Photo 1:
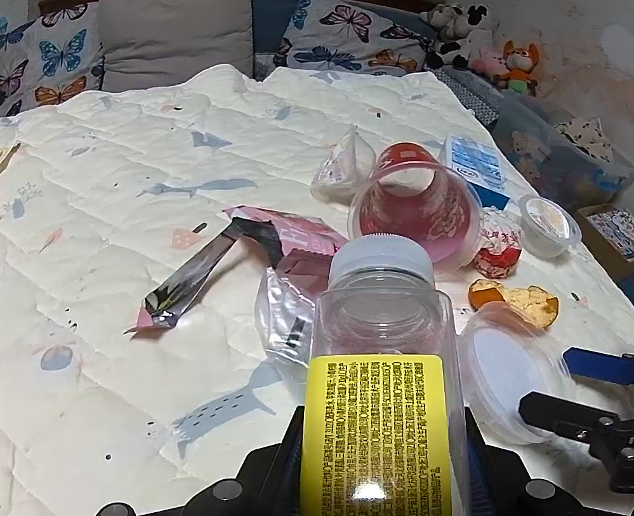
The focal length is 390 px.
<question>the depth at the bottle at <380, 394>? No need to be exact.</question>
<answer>About 92 millimeters.</answer>
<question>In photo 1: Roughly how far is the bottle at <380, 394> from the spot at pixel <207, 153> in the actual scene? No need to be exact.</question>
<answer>They're about 343 millimeters apart.</answer>
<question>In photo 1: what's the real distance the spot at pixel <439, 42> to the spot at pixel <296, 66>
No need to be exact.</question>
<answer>Around 664 millimeters.</answer>
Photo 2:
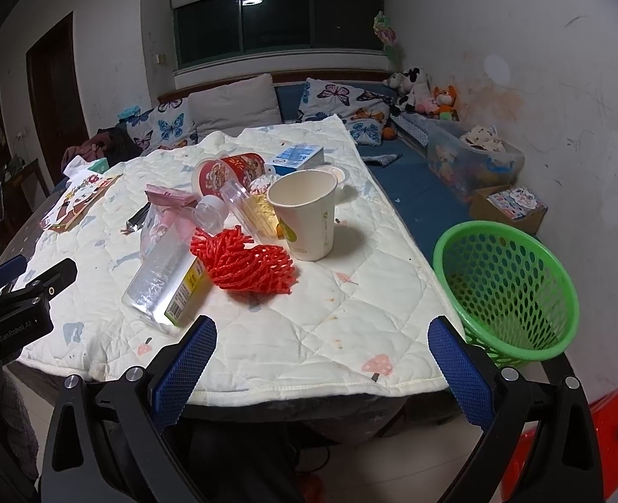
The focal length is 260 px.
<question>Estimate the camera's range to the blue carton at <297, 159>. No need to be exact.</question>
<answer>Around 418 millimeters.</answer>
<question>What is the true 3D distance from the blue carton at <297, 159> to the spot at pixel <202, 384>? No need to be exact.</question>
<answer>About 359 millimeters, straight-line.</answer>
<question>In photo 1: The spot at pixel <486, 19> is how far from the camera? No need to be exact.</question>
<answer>It's 1347 millimeters away.</answer>
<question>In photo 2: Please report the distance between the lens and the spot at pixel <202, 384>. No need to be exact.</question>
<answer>It's 189 millimeters away.</answer>
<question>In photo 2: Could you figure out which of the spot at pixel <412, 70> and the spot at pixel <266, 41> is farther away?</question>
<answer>The spot at pixel <266, 41>, I'd say.</answer>
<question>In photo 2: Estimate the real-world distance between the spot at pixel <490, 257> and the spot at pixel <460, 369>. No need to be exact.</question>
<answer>About 444 millimeters, straight-line.</answer>
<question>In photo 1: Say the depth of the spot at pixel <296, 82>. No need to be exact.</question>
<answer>Looks like 536 millimeters.</answer>
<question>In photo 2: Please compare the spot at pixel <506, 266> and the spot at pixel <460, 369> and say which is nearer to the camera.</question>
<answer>The spot at pixel <460, 369> is closer to the camera.</answer>
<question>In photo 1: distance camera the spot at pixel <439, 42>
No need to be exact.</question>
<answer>Depth: 1530 millimeters.</answer>
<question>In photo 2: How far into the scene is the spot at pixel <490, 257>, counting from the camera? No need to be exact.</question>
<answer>Its depth is about 409 millimeters.</answer>
